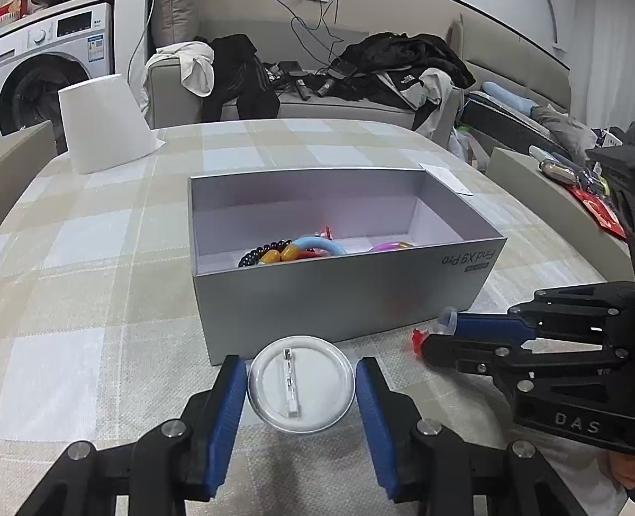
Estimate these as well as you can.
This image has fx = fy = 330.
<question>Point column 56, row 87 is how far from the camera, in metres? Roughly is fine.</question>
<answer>I'd estimate 0.84 m.</answer>
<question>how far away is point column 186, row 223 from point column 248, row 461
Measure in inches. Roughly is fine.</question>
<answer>It's about 8 in.</answer>
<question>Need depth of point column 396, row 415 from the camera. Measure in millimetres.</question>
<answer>Looks like 83 mm.</answer>
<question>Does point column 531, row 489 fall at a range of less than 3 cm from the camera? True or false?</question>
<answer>False.</answer>
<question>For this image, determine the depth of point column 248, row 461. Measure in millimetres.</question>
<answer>It's 121 mm away.</answer>
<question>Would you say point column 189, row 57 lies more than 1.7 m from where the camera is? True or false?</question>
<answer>False.</answer>
